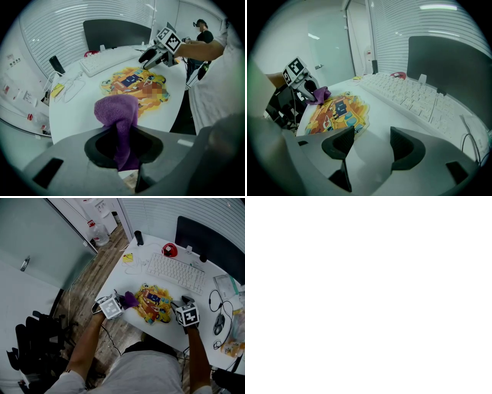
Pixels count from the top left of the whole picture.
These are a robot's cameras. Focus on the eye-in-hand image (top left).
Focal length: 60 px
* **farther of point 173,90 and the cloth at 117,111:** point 173,90
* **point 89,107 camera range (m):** 0.14
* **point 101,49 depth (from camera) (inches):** 14
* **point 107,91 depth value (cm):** 17
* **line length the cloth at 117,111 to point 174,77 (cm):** 33
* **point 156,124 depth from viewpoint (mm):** 118
